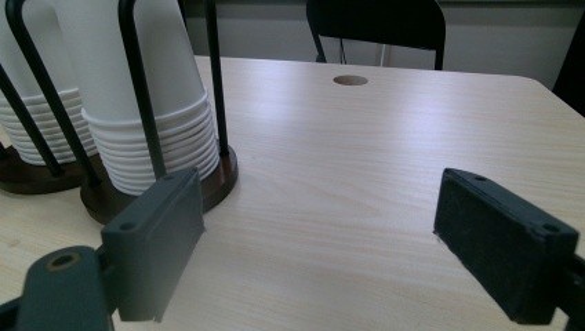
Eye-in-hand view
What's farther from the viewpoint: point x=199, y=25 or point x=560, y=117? point x=199, y=25
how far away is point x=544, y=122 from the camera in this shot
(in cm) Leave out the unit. 30.1
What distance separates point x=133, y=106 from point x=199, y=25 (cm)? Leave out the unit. 169.4
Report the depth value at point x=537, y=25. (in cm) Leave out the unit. 119.1
